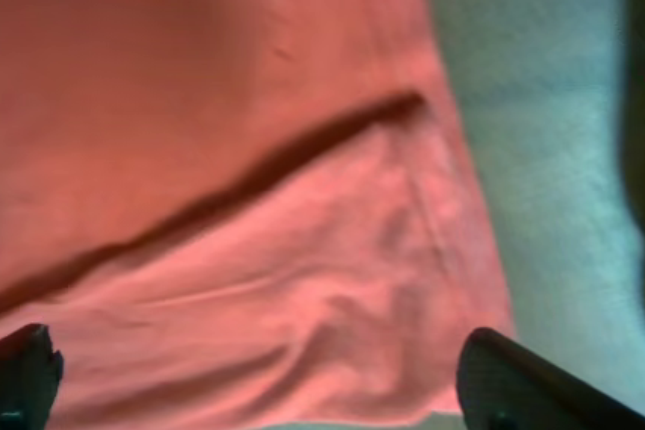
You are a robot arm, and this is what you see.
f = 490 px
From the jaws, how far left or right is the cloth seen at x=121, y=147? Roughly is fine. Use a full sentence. The left-right offset of the cloth seen at x=121, y=147 with respect to the end effector is 52 mm to the left.
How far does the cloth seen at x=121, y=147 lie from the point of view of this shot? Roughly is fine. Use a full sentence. The z-distance from the camera to the cloth seen at x=121, y=147 is 187 mm.
